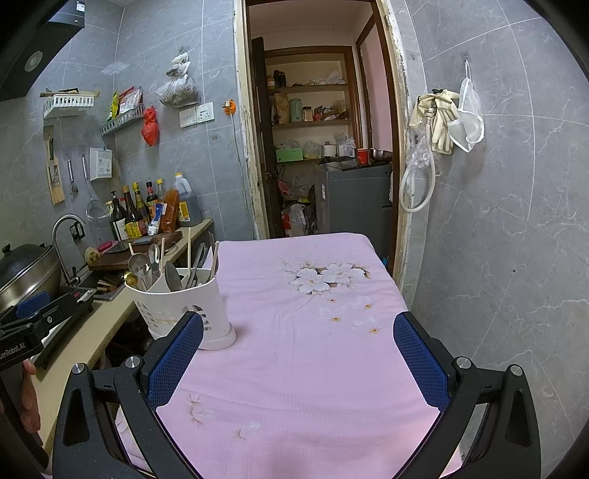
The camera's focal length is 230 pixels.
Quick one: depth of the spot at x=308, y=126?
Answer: about 2.021 meters
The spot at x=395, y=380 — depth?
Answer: about 0.251 meters
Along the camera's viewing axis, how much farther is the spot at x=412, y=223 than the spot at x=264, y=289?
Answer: about 0.519 meters
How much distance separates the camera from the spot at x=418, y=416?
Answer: about 0.192 meters
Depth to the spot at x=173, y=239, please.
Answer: about 0.753 meters
